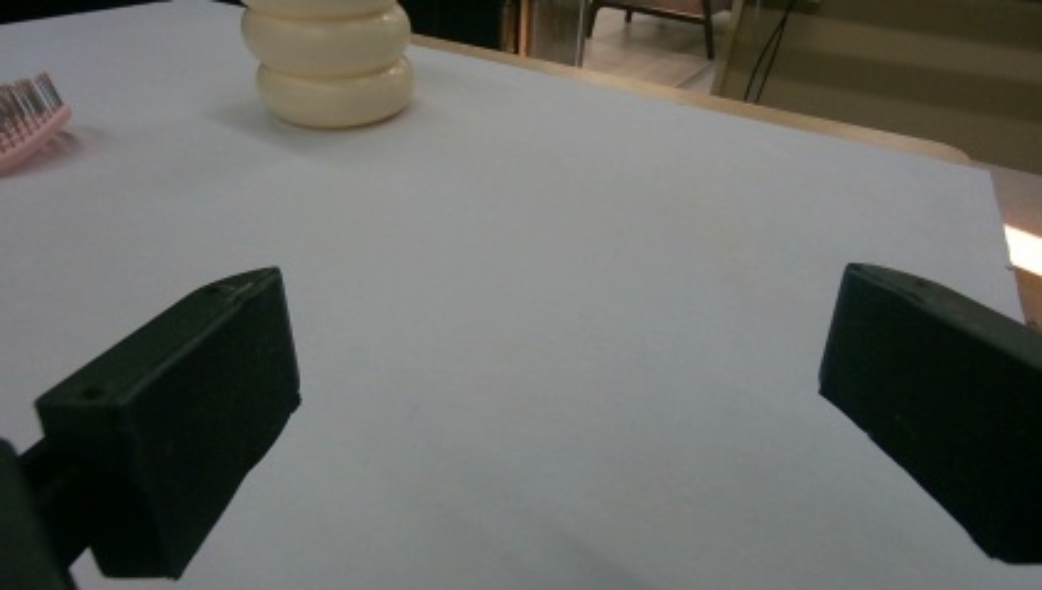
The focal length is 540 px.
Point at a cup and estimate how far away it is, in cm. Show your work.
Location: (328, 60)
Edge pixels: (259, 65), (409, 65)
Span in pixels = 409 − 259 = 150 px
Physical span ≈ 9.3 cm
Distance = focal length × physical span / span in pixels = 540 × 9.3 / 150 = 33.5 cm
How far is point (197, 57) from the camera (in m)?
0.454
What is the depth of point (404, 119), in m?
0.361
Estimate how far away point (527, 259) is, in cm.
23.7
